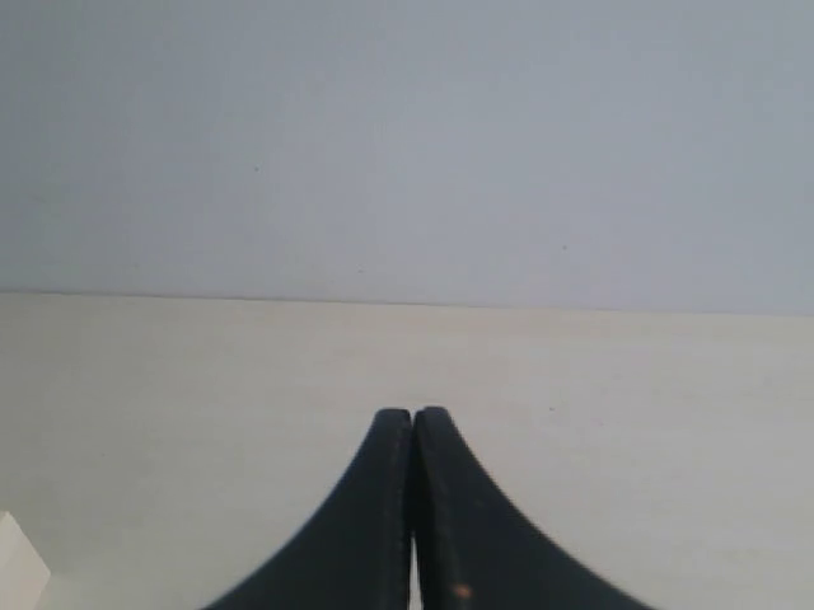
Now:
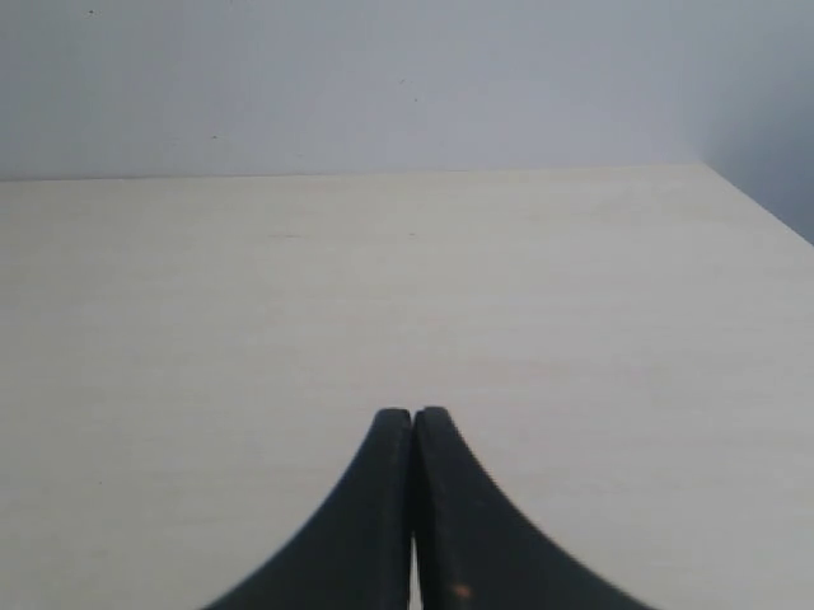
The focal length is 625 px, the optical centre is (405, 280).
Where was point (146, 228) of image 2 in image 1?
[301, 376]
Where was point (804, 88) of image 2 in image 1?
out of view
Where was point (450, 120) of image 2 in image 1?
[603, 265]
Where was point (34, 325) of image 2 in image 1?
[207, 508]
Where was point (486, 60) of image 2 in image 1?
[649, 214]
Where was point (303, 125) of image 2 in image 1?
[449, 263]
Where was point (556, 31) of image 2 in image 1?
[732, 190]
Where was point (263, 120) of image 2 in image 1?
[411, 258]
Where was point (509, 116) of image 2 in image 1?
[668, 264]
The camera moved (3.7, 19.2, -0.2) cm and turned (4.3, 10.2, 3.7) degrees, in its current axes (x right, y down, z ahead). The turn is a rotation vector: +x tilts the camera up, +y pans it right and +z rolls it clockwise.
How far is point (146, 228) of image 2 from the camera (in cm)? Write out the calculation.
Same point in image 1: (301, 376)
Lens distortion: small
Without the rotation = (301, 376) rotated by (-4.3, -10.2, -3.7) degrees = (188, 441)
Shift in y = 441 - 228 = 213 px
Pixels from centre = 441 - 280 = 161 px
Depth = (focal length * move down - pixels from centre * move ahead) / shift = (625 * 19.2 - 161 * (-0.2)) / 213 = (12000 - (-32.2)) / 213 = 12032.2 / 213 = 56.5 cm
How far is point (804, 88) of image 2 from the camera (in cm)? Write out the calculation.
Same point in image 1: out of view, so can't triangulate
Estimated depth ~ 67.4 cm
